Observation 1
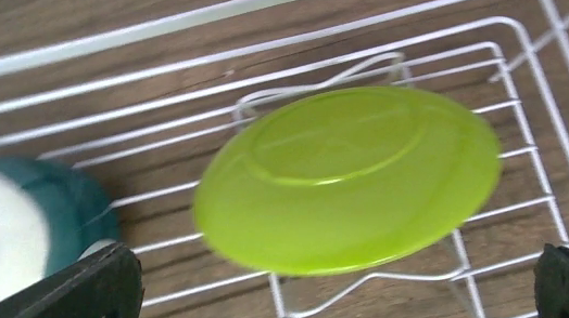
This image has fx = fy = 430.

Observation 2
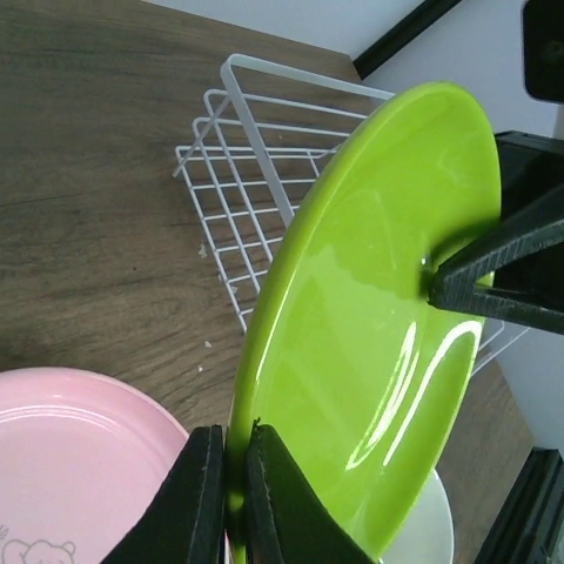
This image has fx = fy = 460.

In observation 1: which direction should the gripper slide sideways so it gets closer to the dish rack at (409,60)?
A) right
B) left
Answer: A
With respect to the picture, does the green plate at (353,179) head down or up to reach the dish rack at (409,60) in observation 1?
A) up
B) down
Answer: A
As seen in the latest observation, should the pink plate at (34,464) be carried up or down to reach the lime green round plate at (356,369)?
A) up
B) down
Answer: A
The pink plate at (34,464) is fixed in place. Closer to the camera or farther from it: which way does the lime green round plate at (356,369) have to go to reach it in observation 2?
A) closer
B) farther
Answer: B
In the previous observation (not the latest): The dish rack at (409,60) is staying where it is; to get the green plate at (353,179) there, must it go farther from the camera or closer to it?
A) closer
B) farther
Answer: B
